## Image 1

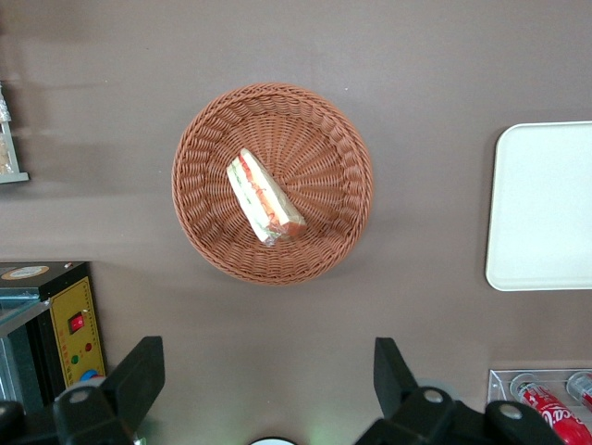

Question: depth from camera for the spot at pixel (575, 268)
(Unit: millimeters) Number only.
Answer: 582

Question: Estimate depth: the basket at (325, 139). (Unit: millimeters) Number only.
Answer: 541

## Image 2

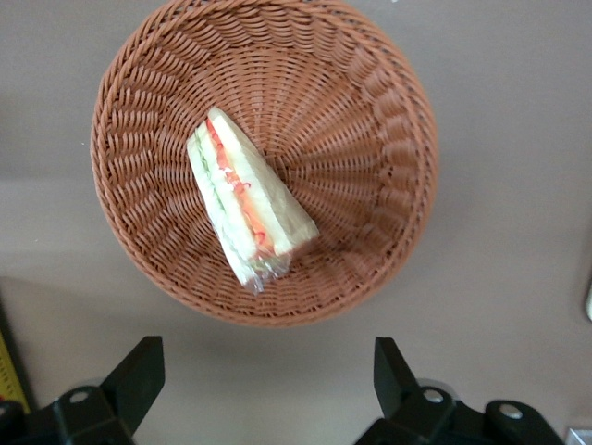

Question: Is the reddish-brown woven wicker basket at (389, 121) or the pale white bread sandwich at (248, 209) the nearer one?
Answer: pale white bread sandwich

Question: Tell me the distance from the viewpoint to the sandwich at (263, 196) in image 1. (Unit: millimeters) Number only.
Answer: 483

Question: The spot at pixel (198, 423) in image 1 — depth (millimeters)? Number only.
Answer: 689

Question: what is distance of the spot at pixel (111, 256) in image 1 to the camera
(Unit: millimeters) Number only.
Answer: 615

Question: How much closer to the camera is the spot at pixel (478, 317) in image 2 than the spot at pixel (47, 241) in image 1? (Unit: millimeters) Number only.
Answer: 209

